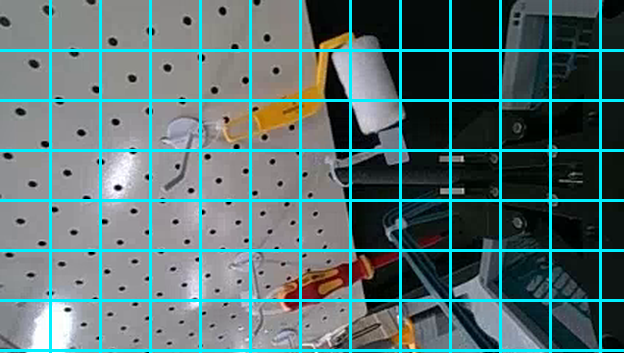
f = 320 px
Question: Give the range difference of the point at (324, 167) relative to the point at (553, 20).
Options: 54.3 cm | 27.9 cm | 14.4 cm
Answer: 14.4 cm

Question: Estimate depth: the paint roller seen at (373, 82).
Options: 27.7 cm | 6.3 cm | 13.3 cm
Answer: 27.7 cm

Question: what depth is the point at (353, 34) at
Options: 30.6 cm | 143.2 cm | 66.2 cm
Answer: 30.6 cm

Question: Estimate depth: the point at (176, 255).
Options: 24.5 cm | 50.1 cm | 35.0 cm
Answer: 35.0 cm

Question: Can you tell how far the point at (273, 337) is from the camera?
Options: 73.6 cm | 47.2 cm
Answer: 47.2 cm

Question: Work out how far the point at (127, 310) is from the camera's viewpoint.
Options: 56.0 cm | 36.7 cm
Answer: 36.7 cm

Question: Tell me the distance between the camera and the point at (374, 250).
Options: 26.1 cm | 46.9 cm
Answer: 46.9 cm

